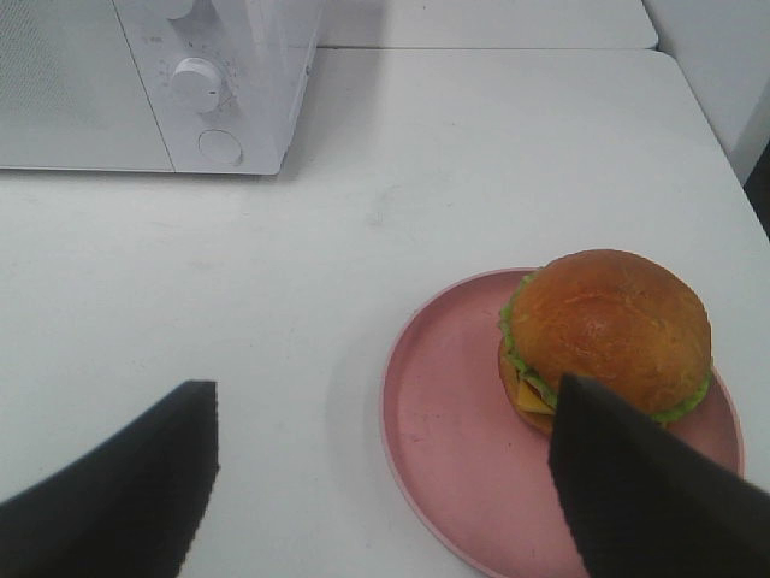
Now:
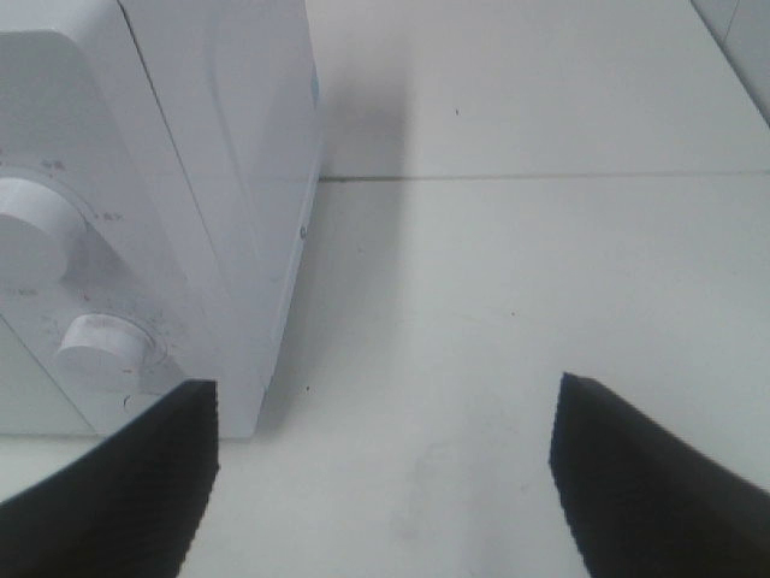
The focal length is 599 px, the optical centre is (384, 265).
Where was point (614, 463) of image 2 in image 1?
on the gripper
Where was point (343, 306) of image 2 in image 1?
[336, 119]
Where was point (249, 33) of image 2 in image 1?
out of view
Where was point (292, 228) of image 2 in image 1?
[301, 62]
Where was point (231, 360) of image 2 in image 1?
[269, 107]
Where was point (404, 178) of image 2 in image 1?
[381, 48]
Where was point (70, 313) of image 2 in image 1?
[178, 57]
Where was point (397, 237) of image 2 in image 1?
[375, 82]
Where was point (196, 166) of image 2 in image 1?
out of view
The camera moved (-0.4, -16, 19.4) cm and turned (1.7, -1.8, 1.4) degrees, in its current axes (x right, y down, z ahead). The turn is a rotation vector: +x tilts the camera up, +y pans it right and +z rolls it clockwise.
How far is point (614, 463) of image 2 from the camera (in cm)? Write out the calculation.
Same point in image 1: it moves with the camera, so can't triangulate
Depth: about 9.5 cm
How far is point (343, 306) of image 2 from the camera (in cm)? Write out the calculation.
Same point in image 1: (336, 119)
Lens distortion: small
Without the rotation = (336, 119) rotated by (-1.7, 1.8, -1.4) degrees = (352, 139)
Shift in y = 139 - 306 = -167 px
Pixels from centre = 139 - 265 = -126 px
Depth = (focal length * move down - pixels from centre * move ahead) / shift = (599 * (-16) - (-126) * 19.4) / (-167) = (-9584 - (-2444.4)) / (-167) = -7139.6 / (-167) = 42.8 cm
